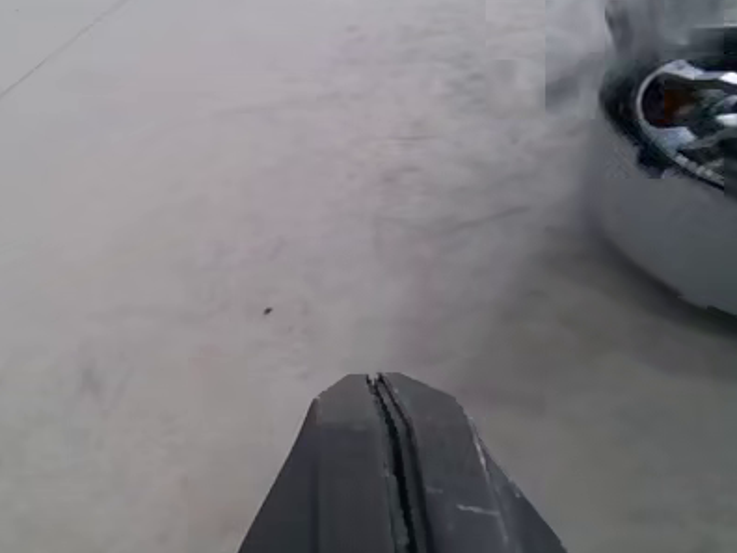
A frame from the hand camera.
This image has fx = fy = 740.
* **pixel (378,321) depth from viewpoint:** 15.2 centimeters
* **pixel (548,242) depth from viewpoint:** 17.4 centimeters
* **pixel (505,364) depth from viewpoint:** 14.4 centimeters
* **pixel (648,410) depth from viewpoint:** 13.4 centimeters
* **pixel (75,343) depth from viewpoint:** 15.9 centimeters
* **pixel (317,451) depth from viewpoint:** 7.2 centimeters
